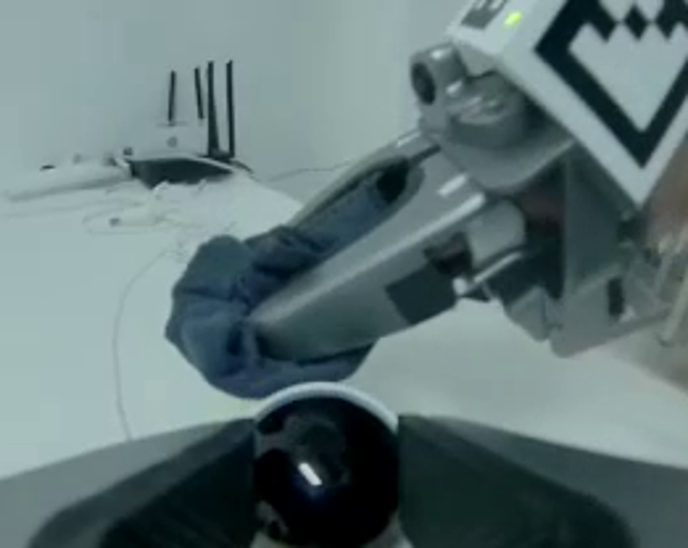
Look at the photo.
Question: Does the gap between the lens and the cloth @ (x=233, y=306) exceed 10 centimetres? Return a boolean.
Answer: True

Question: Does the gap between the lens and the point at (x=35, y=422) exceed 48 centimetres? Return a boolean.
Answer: False

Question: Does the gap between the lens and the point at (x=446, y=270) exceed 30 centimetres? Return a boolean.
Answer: False

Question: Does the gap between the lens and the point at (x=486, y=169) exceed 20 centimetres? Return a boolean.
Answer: False

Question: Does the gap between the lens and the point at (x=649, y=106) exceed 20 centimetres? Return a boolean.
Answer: False

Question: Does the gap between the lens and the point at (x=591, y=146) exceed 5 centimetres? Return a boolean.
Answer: True

